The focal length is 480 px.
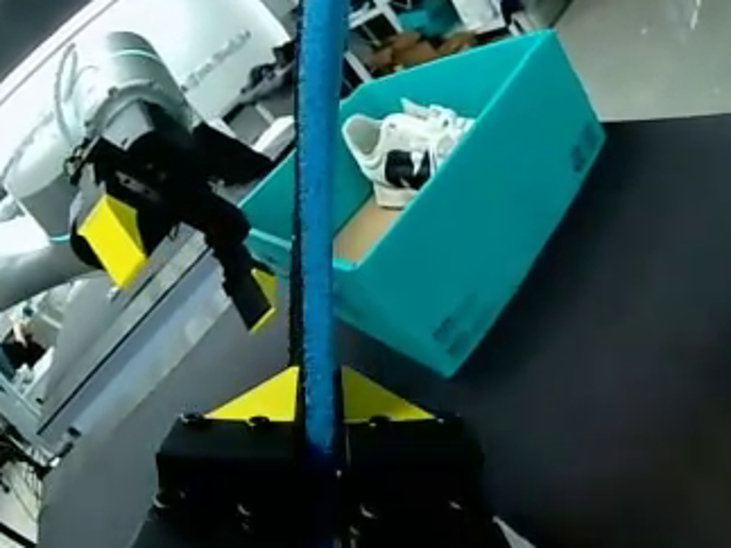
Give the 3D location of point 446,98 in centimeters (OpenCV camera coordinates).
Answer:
(10.3, -21.2, 55.2)

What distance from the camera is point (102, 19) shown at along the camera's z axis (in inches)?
137.16

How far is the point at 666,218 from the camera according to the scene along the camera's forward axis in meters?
0.333

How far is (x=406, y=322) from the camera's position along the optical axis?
0.346 metres

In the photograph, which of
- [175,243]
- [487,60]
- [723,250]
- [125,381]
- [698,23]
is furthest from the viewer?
[698,23]

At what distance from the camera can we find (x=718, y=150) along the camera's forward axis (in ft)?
1.071

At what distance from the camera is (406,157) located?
20.94 inches

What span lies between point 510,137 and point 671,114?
158.3 centimetres

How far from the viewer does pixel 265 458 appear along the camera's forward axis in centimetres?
7.5

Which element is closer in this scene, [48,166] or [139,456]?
[48,166]

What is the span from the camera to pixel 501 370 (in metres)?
0.358

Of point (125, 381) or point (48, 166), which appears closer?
point (48, 166)

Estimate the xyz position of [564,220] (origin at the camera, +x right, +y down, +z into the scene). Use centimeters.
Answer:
(18.7, -4.4, 41.8)

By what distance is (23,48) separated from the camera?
3201 mm

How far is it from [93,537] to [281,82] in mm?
3318

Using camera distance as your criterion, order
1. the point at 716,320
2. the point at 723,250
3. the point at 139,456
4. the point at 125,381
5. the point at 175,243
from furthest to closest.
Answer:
the point at 175,243, the point at 125,381, the point at 139,456, the point at 723,250, the point at 716,320

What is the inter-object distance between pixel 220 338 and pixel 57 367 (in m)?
1.053

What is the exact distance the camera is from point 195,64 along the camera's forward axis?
3920mm

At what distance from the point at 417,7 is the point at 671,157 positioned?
363.8 cm

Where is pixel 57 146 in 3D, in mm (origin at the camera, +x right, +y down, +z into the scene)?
(-276, -106, 351)

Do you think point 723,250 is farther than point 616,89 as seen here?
No

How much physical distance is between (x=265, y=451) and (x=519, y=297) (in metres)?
0.353

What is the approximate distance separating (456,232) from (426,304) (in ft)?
0.190
